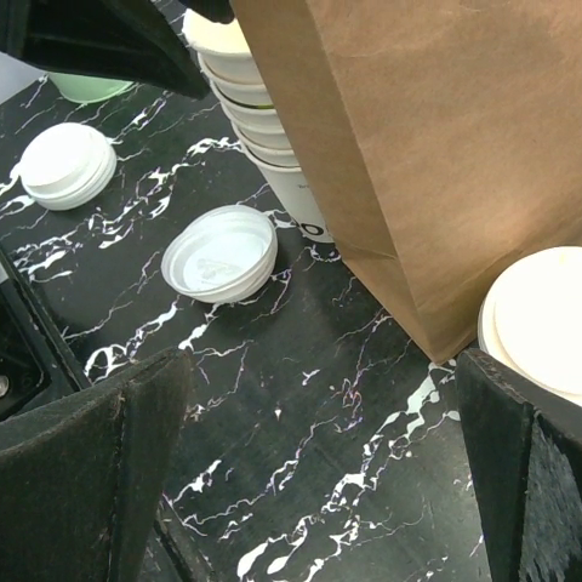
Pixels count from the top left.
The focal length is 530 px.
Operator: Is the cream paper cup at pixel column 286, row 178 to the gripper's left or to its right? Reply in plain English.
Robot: Relative to the gripper, the cream paper cup at pixel column 286, row 178 is on the left.
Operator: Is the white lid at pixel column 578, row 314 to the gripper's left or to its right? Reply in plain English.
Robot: Relative to the gripper, the white lid at pixel column 578, row 314 is on the right.
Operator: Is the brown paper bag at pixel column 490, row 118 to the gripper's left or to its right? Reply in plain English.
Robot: Relative to the gripper, the brown paper bag at pixel column 490, row 118 is on the right.
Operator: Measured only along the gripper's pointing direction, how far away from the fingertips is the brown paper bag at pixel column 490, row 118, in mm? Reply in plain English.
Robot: In the gripper's forward direction, the gap from the tips to the brown paper bag at pixel column 490, row 118 measures 96 mm.
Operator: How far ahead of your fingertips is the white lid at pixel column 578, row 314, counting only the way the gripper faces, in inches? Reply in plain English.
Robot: Ignoring sideways offset, the white lid at pixel column 578, row 314 is ahead of the fingertips along the approach axis by 3.0 in.
